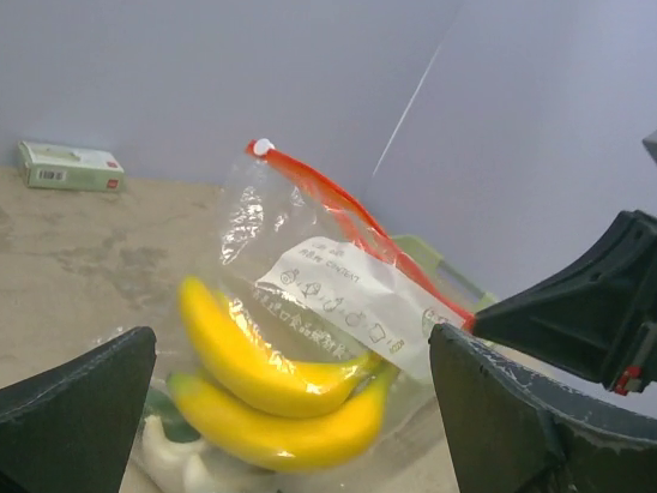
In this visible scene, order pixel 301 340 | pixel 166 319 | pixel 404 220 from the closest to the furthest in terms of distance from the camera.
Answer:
pixel 301 340 < pixel 166 319 < pixel 404 220

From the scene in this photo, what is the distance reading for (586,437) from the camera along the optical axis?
67 mm

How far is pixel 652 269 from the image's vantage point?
0.859 feet

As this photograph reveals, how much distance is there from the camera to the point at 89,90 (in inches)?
22.85

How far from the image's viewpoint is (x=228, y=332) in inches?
11.86

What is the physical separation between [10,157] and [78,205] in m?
0.108

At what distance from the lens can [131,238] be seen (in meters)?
0.552

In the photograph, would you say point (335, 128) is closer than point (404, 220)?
Yes

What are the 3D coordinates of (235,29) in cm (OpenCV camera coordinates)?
(-13.0, -30.3, 65.3)

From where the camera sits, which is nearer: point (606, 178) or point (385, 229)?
point (606, 178)

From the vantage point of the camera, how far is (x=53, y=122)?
22.70 inches

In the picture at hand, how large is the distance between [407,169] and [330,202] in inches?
26.48

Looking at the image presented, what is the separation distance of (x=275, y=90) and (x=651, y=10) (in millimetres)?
561

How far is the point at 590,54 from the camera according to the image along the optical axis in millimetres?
737

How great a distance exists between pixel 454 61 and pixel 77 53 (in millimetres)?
658

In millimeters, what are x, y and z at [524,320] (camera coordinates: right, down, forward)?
(126, 48, 300)

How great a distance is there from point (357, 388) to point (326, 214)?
0.120m

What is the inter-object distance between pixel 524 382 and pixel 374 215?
0.946 meters

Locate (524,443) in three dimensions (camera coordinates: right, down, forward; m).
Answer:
(0.036, 0.036, 0.085)

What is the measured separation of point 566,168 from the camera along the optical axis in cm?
76.1

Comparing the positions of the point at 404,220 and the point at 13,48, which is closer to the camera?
the point at 13,48

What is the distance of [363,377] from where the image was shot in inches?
11.72

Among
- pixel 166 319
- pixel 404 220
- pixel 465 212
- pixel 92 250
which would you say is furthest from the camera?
pixel 404 220
